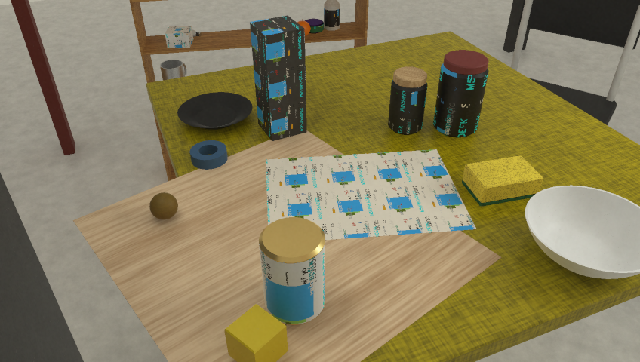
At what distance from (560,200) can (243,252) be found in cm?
45.6

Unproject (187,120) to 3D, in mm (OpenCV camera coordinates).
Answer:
(-246, -113, 994)

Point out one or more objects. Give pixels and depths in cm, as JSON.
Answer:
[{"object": "sponge", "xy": [501, 180], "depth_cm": 80.0}, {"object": "ball", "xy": [164, 206], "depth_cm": 76.2}, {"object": "plate", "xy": [214, 110], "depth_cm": 104.4}]

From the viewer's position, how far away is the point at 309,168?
0.890 meters

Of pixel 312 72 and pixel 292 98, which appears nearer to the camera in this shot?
pixel 292 98

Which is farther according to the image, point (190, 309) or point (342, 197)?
point (342, 197)

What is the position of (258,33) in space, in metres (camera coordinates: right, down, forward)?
(-0.099, -0.238, 0.866)

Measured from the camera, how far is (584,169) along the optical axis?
34.91 inches

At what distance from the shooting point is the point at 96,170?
8.153 ft

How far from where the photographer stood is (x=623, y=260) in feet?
2.320

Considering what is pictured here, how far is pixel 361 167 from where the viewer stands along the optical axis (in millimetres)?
893

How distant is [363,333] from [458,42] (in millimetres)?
921

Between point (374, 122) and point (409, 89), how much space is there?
11.6 centimetres

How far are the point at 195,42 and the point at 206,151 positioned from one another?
133.9 centimetres

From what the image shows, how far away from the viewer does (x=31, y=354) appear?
1.040m

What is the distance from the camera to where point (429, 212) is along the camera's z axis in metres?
0.798

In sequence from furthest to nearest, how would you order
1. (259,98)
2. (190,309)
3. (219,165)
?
(259,98) > (219,165) > (190,309)

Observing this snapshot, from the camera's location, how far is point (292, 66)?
0.894m
